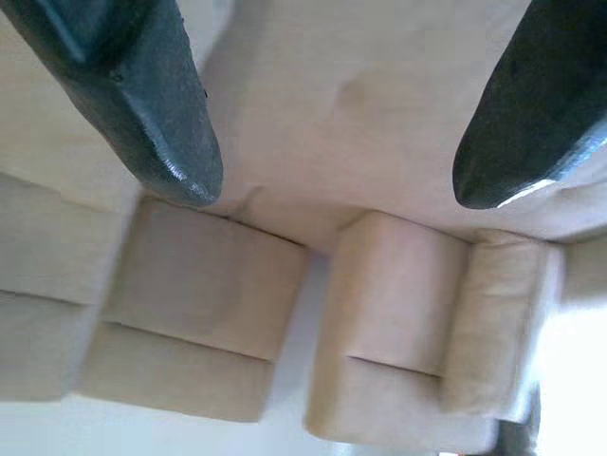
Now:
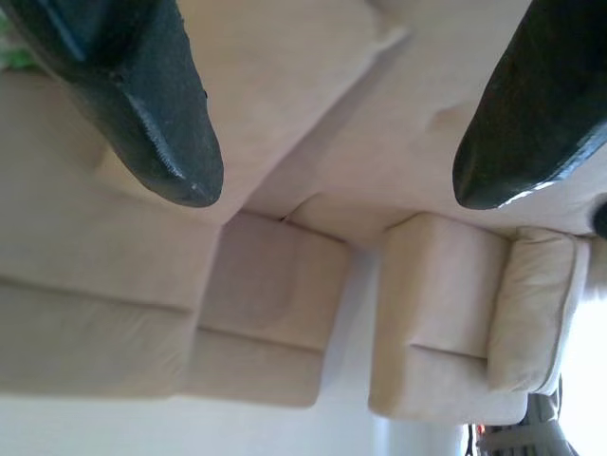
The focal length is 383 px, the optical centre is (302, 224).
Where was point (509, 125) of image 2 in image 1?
on the gripper
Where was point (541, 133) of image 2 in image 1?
on the gripper
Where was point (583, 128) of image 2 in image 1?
on the gripper
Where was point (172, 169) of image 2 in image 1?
on the gripper
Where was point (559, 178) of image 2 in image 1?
on the gripper
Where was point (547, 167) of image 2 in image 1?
on the gripper
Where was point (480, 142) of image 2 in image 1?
on the gripper
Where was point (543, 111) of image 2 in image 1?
on the gripper
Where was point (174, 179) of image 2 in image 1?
on the gripper
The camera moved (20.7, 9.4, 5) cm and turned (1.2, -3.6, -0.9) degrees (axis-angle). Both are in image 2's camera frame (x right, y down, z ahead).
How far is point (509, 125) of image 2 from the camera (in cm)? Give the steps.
Match in image 1: it moves with the camera, so can't triangulate
Depth by eye ≈ 7.6 cm
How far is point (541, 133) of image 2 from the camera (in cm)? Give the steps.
Match in image 1: it moves with the camera, so can't triangulate
Depth by eye ≈ 6.8 cm
